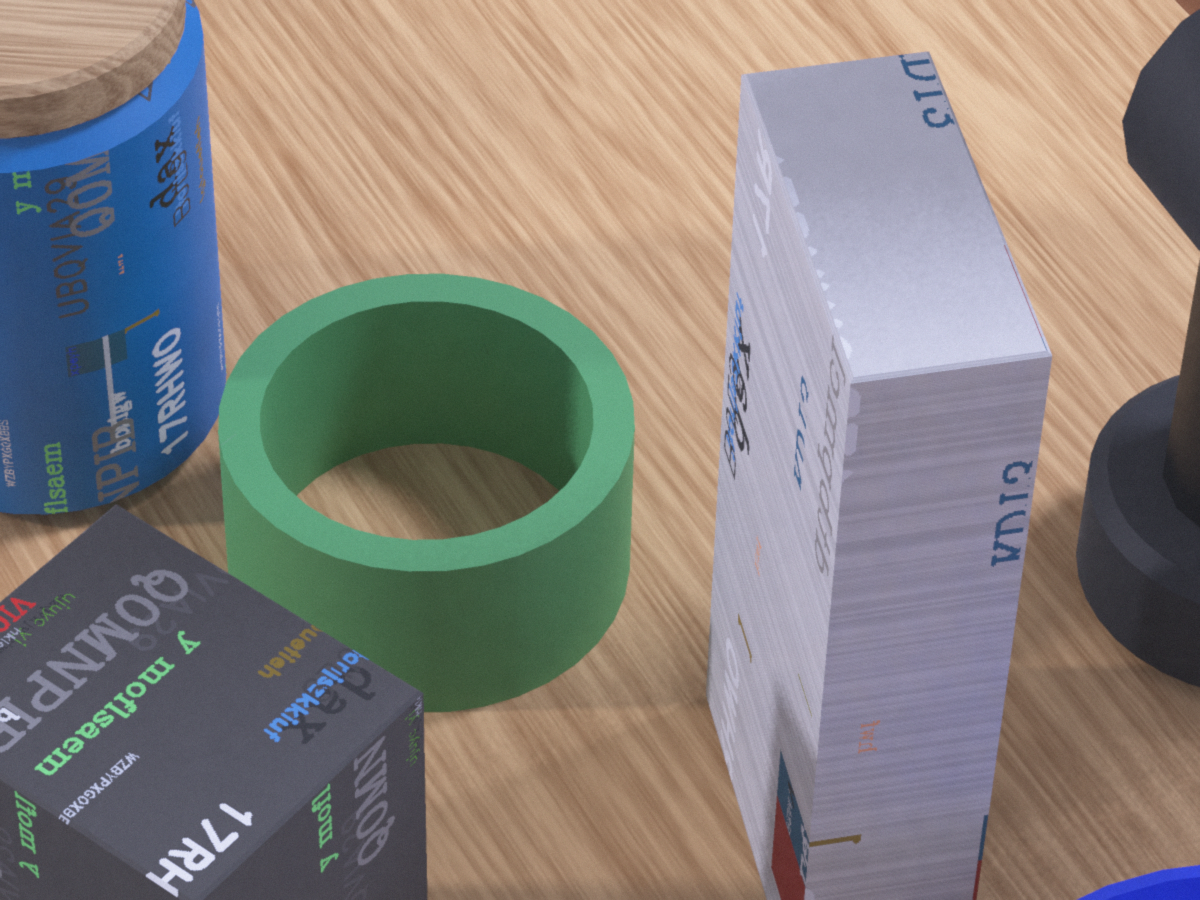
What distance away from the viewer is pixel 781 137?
0.780m

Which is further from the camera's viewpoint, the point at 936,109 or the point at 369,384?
the point at 369,384

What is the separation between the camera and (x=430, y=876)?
891mm

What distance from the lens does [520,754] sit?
3.004ft

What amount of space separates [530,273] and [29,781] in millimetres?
308

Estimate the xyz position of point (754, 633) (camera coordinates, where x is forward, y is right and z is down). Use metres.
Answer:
(0.859, 0.033, 0.039)

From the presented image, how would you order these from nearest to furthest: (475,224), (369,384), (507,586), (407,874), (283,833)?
(283,833)
(407,874)
(507,586)
(369,384)
(475,224)

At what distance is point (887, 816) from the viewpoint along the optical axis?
83.0cm

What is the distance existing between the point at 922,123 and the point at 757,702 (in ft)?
0.481

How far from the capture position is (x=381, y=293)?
95.0 centimetres

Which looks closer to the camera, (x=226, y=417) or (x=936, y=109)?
(x=936, y=109)

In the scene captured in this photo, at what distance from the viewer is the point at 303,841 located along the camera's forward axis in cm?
75.4

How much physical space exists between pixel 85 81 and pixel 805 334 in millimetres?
191

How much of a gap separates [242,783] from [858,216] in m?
0.157

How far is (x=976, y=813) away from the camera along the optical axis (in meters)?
0.836

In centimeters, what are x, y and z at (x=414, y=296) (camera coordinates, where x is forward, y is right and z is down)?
(94.9, -4.3, -3.6)

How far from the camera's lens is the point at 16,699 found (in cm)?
76.3
